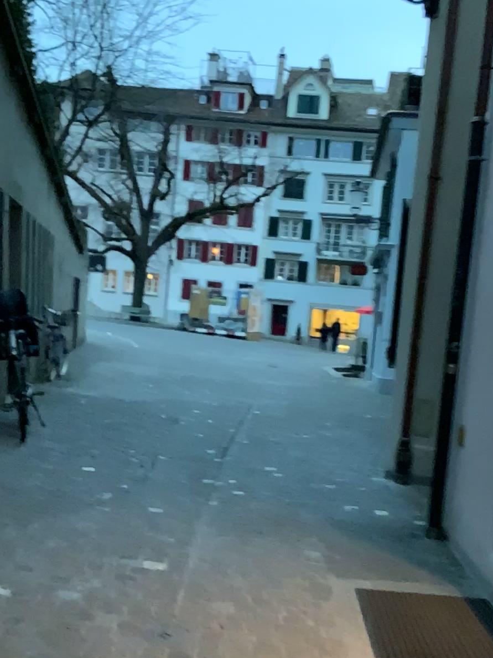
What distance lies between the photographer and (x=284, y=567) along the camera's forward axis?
14.2ft

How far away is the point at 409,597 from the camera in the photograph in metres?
4.01

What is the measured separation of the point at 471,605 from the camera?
13.0 feet

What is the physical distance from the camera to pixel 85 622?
334 centimetres
